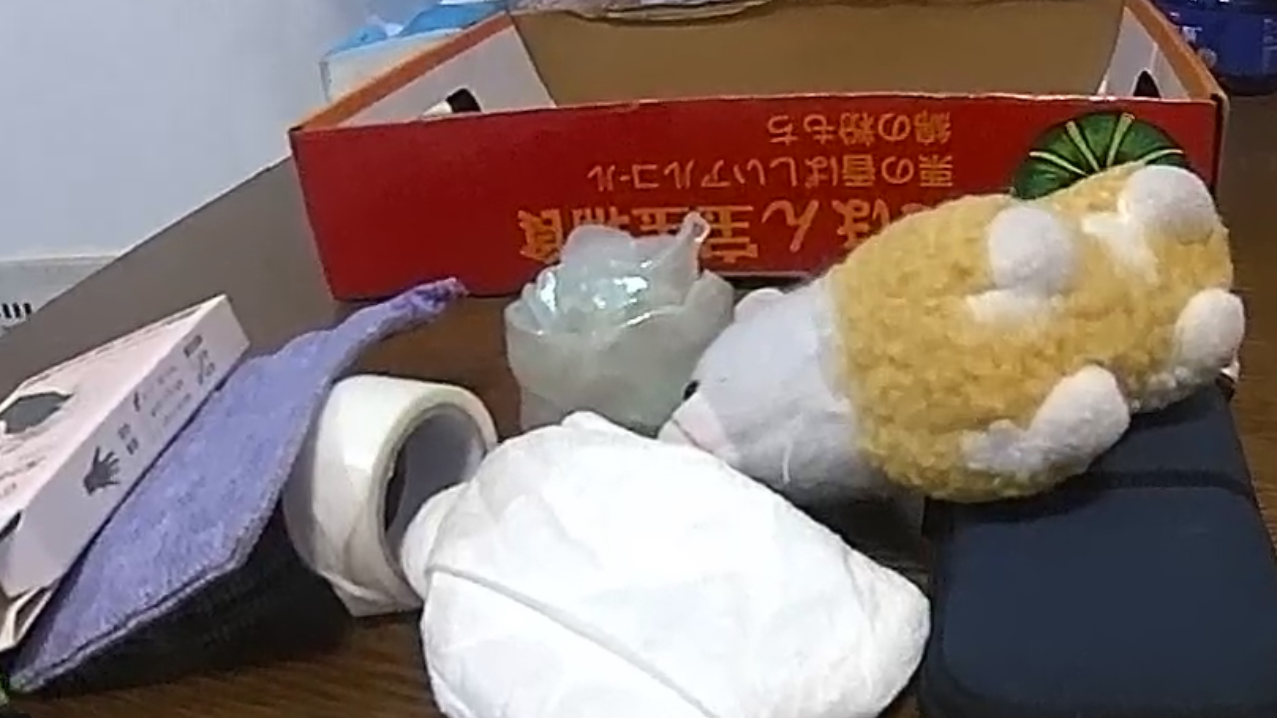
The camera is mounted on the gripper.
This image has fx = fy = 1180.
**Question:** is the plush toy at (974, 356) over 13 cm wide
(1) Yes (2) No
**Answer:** (2)

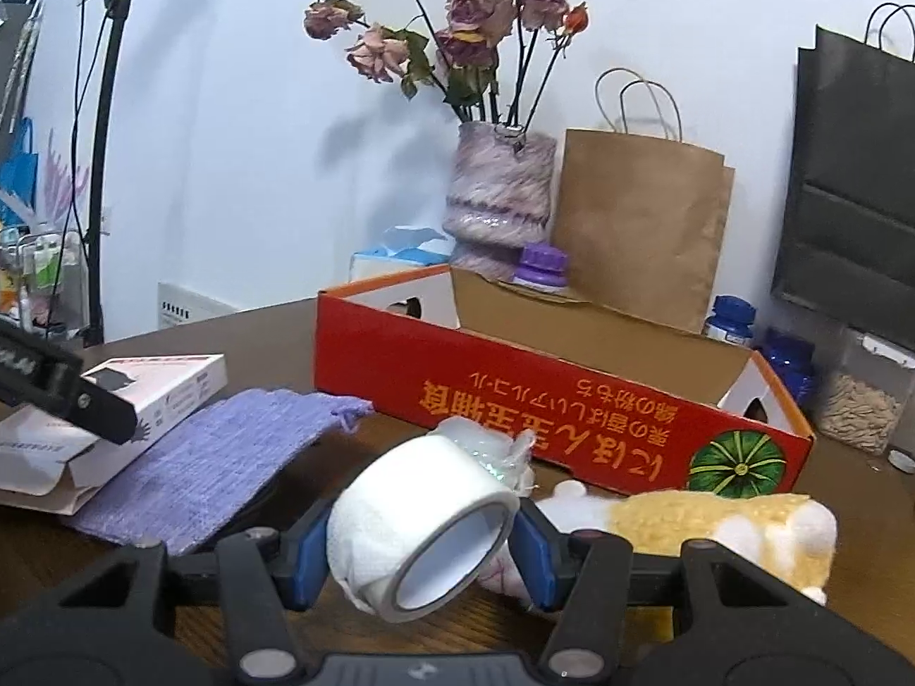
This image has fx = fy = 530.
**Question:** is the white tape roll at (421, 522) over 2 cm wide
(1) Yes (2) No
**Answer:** (1)

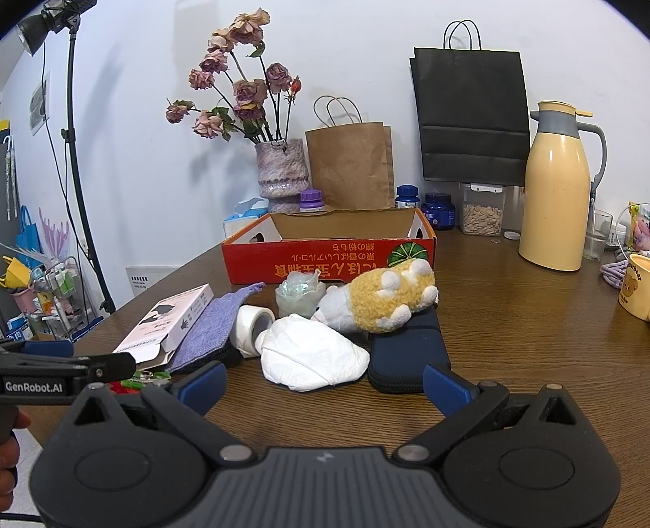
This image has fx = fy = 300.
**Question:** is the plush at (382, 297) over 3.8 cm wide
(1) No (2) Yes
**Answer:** (2)

